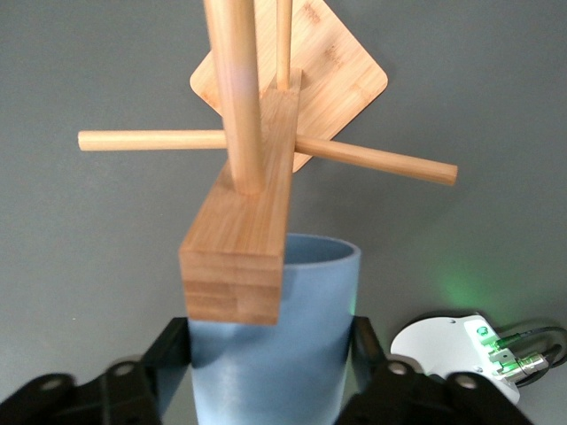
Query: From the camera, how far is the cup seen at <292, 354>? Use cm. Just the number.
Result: 12.5
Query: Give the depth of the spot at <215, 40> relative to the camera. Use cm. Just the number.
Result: 7.4
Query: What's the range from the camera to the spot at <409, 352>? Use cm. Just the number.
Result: 51.4
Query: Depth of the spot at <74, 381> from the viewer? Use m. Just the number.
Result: 0.104
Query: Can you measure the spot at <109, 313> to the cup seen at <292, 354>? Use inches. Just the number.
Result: 22.3
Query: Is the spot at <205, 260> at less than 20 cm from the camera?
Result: yes
